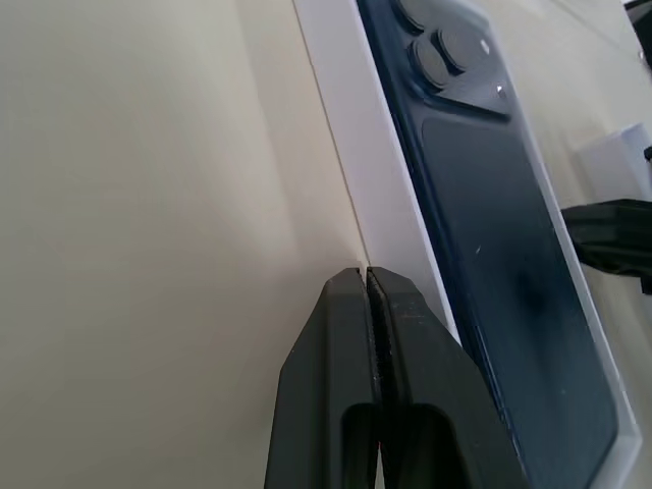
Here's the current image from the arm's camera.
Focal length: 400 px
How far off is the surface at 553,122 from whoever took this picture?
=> 253 mm.
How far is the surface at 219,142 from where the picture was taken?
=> 95 mm.
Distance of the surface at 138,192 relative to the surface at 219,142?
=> 24 mm.
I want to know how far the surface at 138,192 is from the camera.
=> 80 mm.
